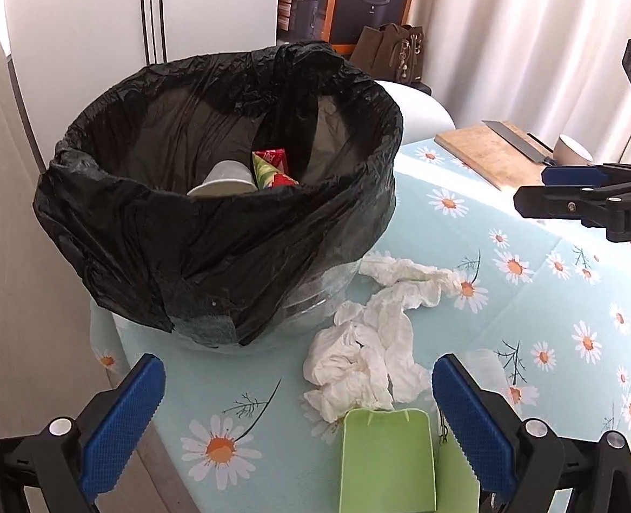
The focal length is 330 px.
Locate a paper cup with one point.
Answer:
[225, 180]

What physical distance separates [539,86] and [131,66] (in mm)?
1390

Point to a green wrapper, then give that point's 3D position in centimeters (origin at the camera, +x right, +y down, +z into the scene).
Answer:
(387, 464), at (5.4, 14.9, 20.3)

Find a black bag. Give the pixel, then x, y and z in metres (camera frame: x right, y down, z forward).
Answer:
(217,237), at (-0.043, -0.009, 0.143)

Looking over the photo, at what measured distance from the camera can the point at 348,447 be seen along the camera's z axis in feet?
0.667

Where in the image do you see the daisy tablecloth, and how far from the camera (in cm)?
(542,302), 35.8 cm

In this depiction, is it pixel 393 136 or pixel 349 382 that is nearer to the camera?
pixel 393 136

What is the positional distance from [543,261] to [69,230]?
0.541m

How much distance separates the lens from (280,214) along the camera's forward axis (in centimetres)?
14.5

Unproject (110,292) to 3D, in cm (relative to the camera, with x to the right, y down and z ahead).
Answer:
(-12.2, 2.1, 17.1)

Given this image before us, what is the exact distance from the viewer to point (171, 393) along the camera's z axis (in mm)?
242

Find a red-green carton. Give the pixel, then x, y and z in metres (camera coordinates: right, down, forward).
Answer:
(271, 169), at (-0.035, -0.070, 0.262)

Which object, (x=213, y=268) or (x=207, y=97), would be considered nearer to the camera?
(x=213, y=268)

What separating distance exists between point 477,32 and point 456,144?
764mm

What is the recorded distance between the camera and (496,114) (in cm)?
102.9

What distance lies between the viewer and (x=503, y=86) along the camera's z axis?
0.951 metres

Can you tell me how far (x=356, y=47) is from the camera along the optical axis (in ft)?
3.276

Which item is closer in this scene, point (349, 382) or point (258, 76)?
point (349, 382)

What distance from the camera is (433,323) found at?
321 mm

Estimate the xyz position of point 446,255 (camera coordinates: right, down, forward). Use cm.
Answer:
(16.1, -0.2, 38.8)

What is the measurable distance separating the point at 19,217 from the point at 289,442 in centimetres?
73.8

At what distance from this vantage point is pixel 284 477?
0.693ft
